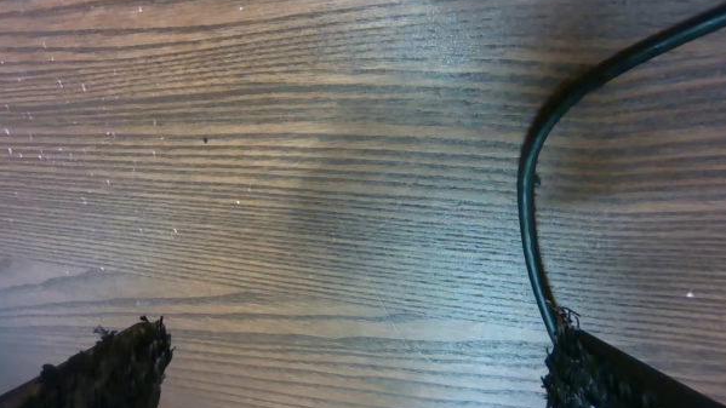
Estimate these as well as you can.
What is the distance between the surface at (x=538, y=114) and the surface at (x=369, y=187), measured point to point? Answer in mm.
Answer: About 58 mm.
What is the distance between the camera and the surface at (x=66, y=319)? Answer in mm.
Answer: I'd estimate 251 mm.
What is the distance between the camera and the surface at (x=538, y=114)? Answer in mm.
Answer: 110 mm, roughly.
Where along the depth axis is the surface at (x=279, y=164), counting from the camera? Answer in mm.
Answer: I'd estimate 146 mm.
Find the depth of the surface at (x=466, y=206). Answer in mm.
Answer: The depth is 129 mm.
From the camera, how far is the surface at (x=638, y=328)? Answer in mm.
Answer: Its depth is about 128 mm.
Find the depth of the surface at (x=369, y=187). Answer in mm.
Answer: I'd estimate 137 mm.
